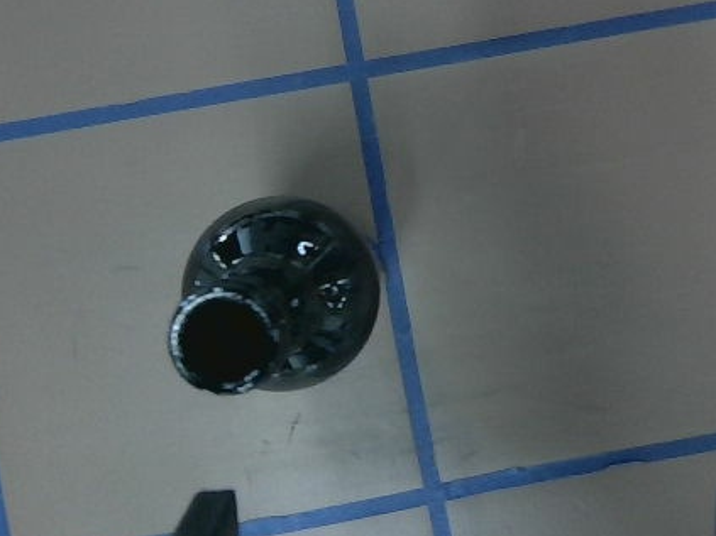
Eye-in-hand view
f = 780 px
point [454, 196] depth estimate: 43.4 centimetres
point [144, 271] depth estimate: 44.8 centimetres
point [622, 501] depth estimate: 44.2 centimetres
